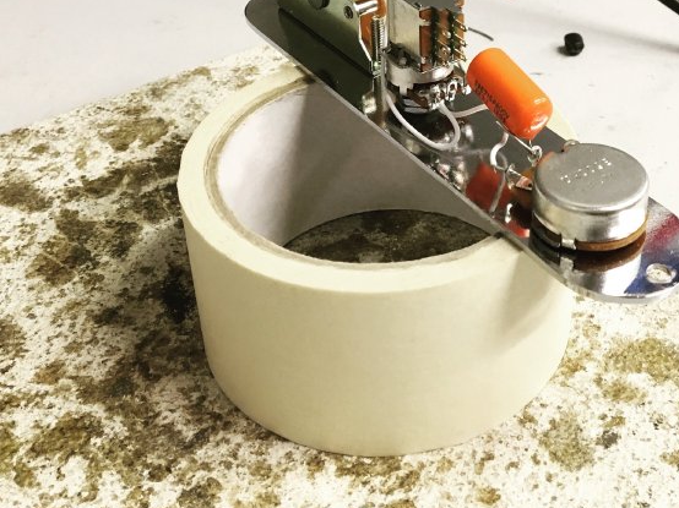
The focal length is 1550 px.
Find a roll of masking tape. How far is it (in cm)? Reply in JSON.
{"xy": [348, 313], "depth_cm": 39.1}
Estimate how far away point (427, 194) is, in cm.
47.3
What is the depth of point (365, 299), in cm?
38.9
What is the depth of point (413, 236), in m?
0.469
